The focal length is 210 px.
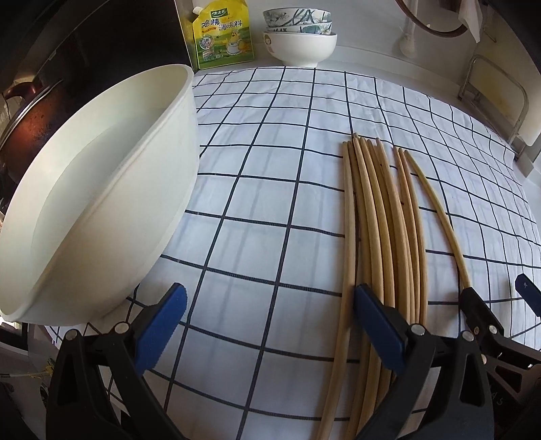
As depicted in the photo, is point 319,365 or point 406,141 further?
point 406,141

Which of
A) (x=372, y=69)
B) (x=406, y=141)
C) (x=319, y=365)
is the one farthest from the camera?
(x=372, y=69)

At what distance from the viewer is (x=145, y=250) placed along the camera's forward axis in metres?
0.10

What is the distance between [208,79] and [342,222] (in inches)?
12.56

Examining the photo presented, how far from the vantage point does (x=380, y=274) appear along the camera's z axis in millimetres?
108

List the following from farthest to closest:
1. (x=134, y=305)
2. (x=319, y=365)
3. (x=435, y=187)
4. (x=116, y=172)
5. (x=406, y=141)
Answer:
1. (x=406, y=141)
2. (x=435, y=187)
3. (x=134, y=305)
4. (x=319, y=365)
5. (x=116, y=172)

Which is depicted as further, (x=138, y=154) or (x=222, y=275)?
(x=222, y=275)

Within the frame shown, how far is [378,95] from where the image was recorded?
0.725ft

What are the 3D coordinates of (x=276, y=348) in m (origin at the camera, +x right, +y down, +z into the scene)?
(0.003, 0.066, 0.099)

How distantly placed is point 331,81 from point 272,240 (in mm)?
254

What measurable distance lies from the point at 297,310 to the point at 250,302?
0.089 feet

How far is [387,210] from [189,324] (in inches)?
6.01

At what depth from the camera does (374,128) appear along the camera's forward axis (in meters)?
0.19

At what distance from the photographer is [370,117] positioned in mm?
198

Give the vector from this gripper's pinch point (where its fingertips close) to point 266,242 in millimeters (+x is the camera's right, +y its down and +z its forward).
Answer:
(-2, -25, 1)

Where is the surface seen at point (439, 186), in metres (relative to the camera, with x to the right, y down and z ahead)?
(0.160, -0.039, 0.145)

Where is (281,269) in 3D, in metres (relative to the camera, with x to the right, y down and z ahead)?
(0.007, 0.025, 0.121)

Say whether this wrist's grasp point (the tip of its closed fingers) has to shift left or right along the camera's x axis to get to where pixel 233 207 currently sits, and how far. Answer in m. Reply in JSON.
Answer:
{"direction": "left", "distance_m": 0.026}

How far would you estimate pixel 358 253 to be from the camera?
12.1 cm

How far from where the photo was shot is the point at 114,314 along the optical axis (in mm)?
109

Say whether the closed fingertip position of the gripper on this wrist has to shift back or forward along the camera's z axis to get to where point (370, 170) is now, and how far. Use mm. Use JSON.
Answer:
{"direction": "forward", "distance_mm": 20}

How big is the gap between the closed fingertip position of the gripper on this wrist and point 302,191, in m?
0.07

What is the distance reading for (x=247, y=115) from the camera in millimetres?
207

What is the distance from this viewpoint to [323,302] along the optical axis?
0.11 meters

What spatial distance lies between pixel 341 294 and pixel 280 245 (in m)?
0.05

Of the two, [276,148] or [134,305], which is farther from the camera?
[276,148]

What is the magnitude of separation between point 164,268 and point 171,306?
0.145 ft
